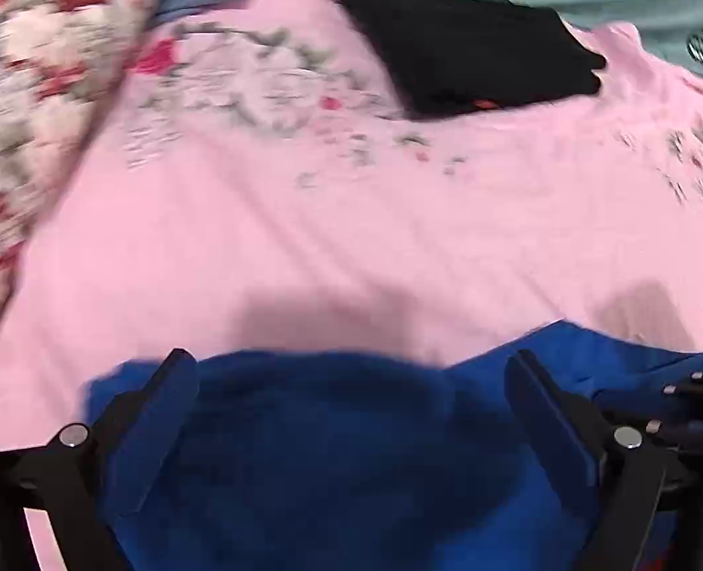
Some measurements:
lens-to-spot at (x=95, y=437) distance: 7.0 centimeters
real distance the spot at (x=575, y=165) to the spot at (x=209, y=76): 34.4 centimeters
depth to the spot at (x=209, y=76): 31.8 centimeters
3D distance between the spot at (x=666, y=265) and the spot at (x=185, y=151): 40.5 centimeters
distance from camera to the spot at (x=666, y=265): 27.2 centimeters
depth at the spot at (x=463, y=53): 31.5 centimeters
